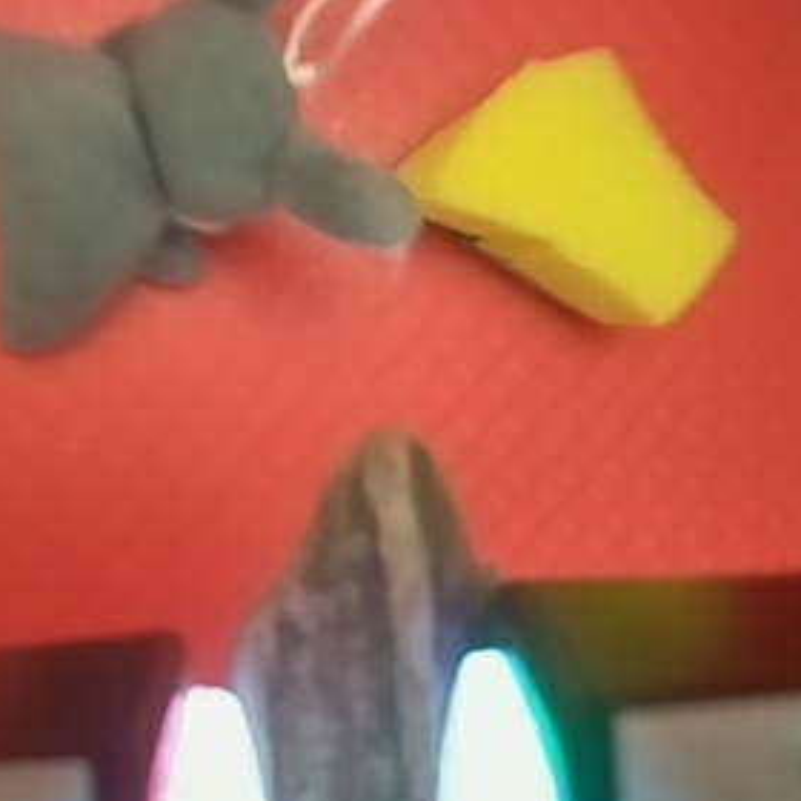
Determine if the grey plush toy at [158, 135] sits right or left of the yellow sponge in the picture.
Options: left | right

left

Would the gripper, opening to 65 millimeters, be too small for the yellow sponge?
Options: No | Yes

No

